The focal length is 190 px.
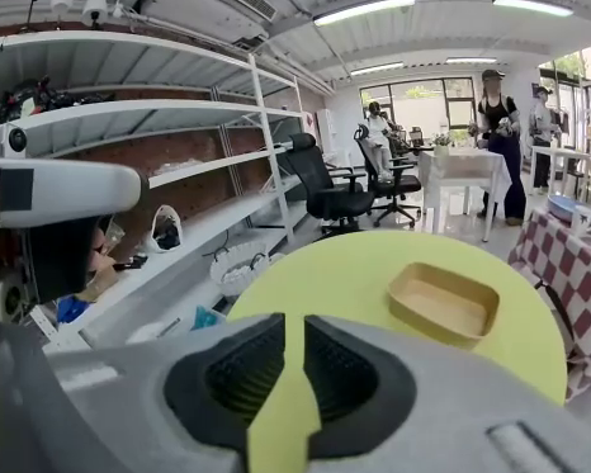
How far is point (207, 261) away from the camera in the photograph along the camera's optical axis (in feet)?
5.889

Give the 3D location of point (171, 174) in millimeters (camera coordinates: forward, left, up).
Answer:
(953, 714, 348)

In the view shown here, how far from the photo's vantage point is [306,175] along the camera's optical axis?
5.642 ft

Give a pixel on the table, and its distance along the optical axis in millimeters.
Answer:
(350, 270), 427 millimeters

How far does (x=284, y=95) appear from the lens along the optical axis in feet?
10.395

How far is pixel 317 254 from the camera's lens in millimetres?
512

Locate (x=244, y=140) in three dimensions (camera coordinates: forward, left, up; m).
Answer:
(2.325, 0.688, 1.283)

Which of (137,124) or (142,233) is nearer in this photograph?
(137,124)

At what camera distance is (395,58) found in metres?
3.223

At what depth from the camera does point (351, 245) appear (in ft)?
1.690

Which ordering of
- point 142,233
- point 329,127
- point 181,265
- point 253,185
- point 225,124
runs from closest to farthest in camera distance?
point 142,233 → point 181,265 → point 225,124 → point 253,185 → point 329,127

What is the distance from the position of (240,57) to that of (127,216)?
2.662 metres

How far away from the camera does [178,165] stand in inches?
44.42

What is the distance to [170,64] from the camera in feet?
3.129

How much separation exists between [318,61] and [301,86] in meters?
0.771

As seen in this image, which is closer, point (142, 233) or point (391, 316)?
point (391, 316)

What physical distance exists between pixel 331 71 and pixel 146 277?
19.360 ft

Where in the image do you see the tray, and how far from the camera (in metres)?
(445, 303), 0.277 metres

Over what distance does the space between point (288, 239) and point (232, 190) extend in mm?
923
